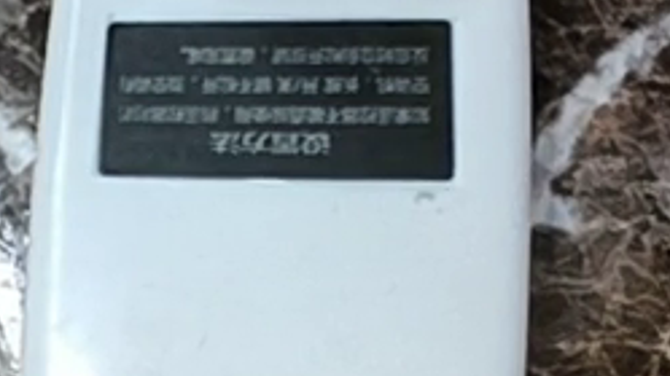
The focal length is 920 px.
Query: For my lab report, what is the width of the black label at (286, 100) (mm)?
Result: Approximately 16 mm.
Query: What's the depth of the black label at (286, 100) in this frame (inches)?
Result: Approximately 3.7 in.
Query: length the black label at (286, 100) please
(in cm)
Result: Approximately 3.6 cm.
